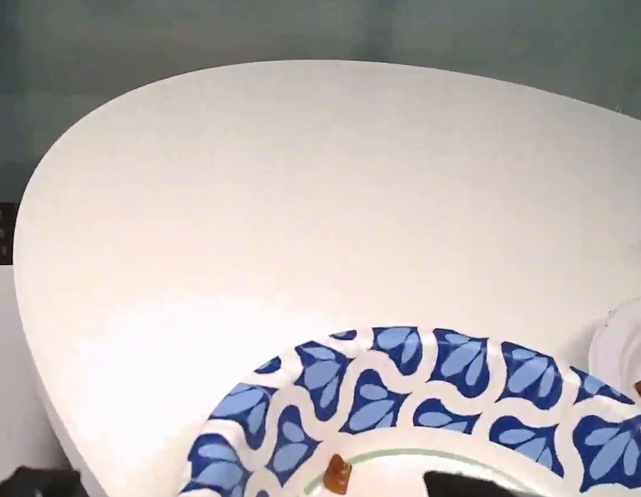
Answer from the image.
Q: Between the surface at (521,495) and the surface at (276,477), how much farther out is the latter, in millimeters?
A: 87 mm
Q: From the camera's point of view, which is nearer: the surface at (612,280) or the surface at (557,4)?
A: The surface at (612,280)
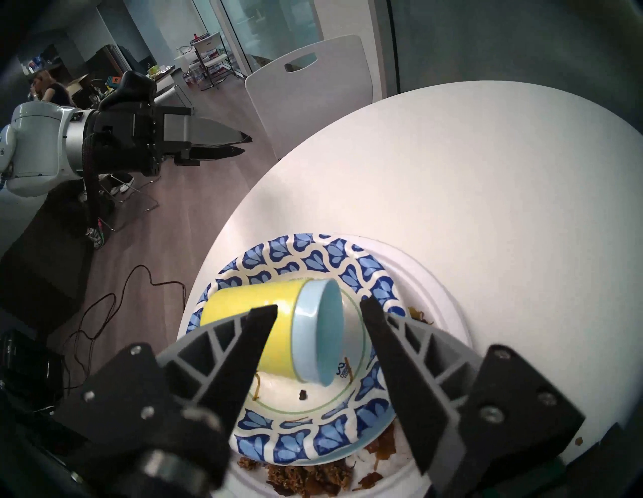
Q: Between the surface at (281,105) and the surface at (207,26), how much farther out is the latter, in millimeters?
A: 2881 mm
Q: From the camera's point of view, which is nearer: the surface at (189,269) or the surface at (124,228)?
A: The surface at (189,269)
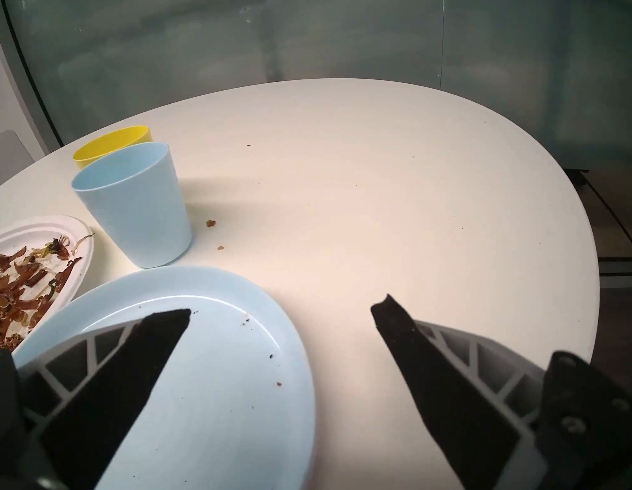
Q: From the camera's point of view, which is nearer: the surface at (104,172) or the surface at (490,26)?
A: The surface at (104,172)
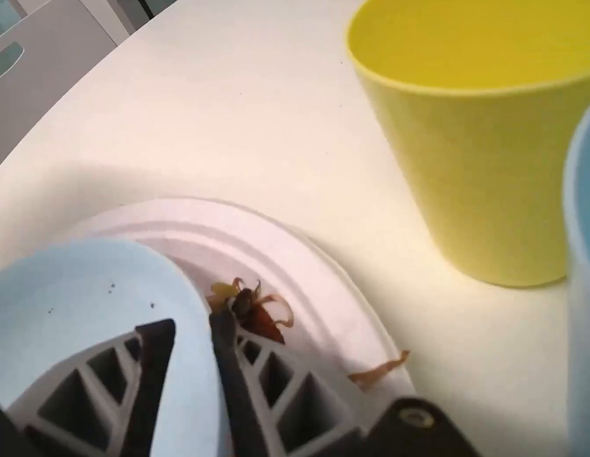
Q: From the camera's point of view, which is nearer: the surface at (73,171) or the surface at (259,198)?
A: The surface at (259,198)
